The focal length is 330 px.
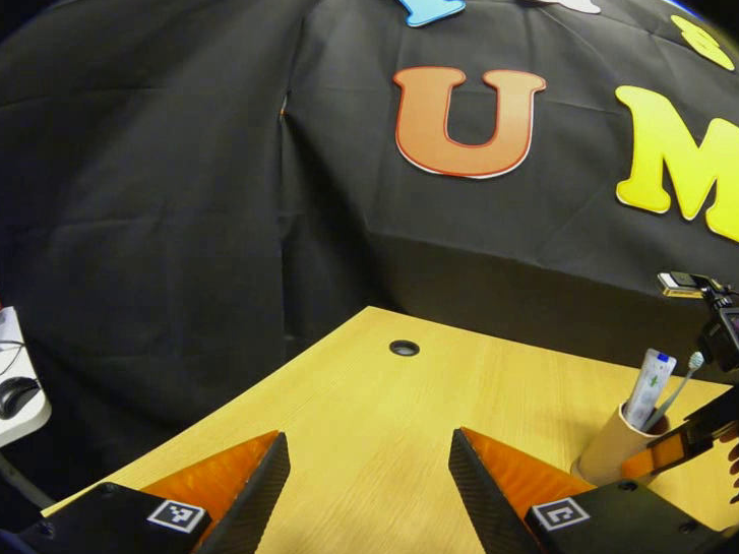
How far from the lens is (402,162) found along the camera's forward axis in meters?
0.59

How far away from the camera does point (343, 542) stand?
162mm

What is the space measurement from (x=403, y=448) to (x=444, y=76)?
724 millimetres

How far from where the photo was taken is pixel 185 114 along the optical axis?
0.46m

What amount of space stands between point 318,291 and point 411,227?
10.35 inches

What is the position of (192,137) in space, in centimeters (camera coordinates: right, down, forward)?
(-32.9, -30.2, 48.5)

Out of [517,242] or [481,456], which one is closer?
[481,456]

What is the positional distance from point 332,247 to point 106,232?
460 millimetres

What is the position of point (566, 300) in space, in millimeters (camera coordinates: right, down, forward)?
(343, 40, 485)

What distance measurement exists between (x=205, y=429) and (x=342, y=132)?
2.029 ft

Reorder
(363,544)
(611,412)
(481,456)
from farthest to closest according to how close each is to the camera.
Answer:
(611,412) → (363,544) → (481,456)

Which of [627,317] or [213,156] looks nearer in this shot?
[627,317]

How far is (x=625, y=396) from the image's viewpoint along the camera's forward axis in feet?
1.20

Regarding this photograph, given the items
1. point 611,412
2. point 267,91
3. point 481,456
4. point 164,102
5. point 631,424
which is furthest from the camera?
point 267,91

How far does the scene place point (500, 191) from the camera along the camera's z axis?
524 mm

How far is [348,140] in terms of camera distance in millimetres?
599

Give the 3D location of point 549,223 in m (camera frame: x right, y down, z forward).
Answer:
(0.311, -0.112, 0.492)

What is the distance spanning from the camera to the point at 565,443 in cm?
28.3

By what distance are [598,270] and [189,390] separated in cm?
82.4

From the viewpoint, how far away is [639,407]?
0.20m

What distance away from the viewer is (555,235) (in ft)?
1.60

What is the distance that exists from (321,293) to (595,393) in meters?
0.58

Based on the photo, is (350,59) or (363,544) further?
(350,59)
